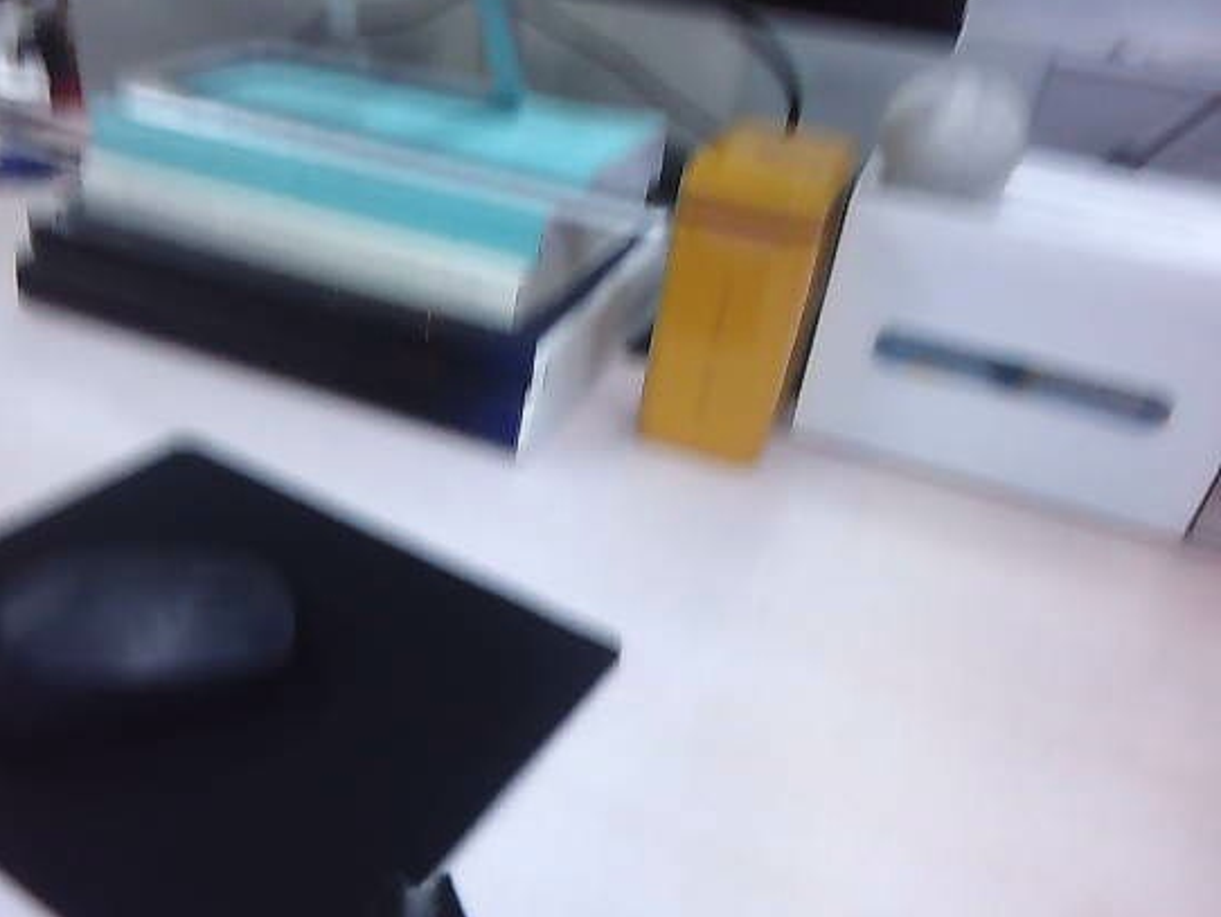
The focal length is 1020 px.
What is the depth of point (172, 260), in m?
0.504
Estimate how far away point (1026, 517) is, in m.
0.454
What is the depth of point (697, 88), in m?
0.624
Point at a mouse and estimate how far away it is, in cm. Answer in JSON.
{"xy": [97, 638], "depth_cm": 29.6}
